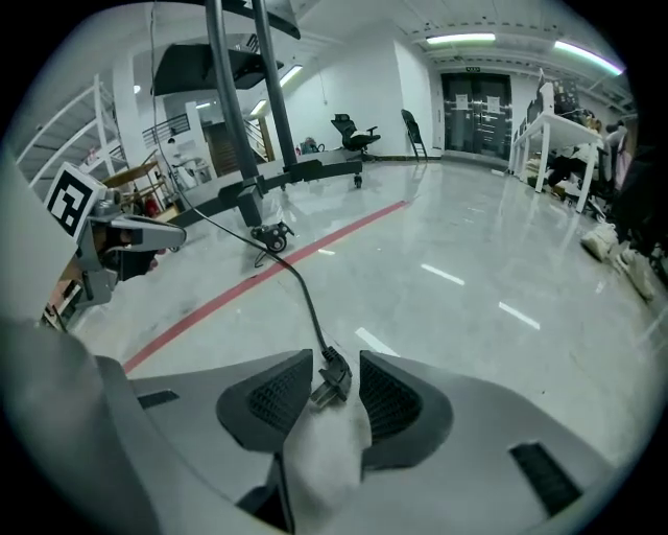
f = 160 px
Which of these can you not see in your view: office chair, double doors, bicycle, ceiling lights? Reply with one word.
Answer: Bicycle
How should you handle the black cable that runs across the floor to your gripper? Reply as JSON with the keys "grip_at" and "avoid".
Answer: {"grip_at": "the rigid body at its end", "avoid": "yanking the cable or snagging it on the wheeled stand"}
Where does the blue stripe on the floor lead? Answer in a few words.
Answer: The floor stripe is red, not blue.
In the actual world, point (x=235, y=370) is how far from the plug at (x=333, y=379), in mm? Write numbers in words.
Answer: Sixty-three millimetres
